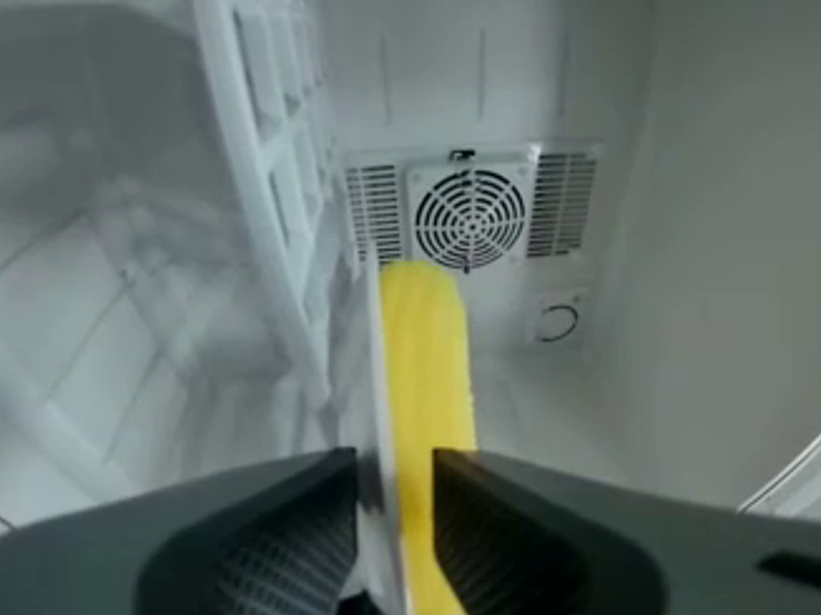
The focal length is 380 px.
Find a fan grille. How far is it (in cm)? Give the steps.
Pixel: (473, 214)
Opposite edges: (419, 244), (520, 194)
Size in pixels = √((520 − 419)² + (244 − 194)²) = 113 px
Real size ≈ 8.2 cm
Distance from the camera = focal length × real size ÷ size in pixels = 380 × 8.2 ÷ 113 = 27.6 cm
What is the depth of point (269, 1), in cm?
8.5
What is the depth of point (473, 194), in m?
0.253
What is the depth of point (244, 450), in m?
0.302
